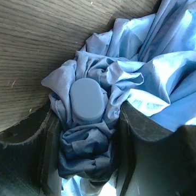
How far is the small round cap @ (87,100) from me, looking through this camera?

The small round cap @ (87,100) sits about 10.4 cm away.

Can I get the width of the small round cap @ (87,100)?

About 1.6 cm.

